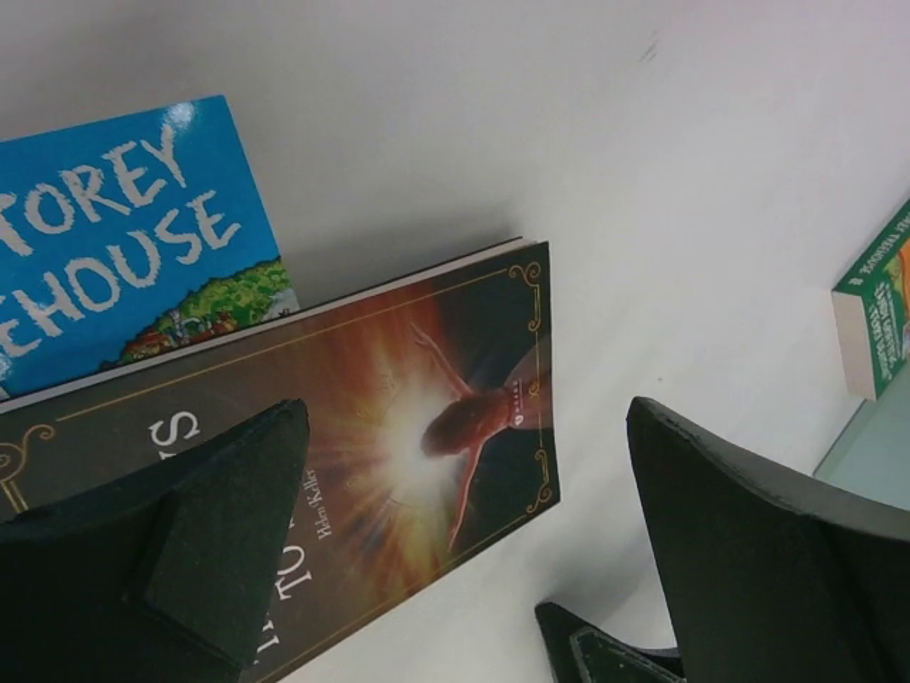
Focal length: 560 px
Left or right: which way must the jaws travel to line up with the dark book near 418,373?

Left, no doubt.

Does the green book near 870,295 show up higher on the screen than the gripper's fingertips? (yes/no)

Yes.

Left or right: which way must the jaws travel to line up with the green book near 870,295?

Right, no doubt.

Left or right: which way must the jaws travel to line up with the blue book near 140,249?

Left, no doubt.

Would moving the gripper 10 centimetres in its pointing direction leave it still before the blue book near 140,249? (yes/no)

no

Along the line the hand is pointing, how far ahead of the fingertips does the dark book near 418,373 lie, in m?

0.052 metres forward.

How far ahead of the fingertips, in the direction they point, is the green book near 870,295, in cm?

22.1 centimetres or so.

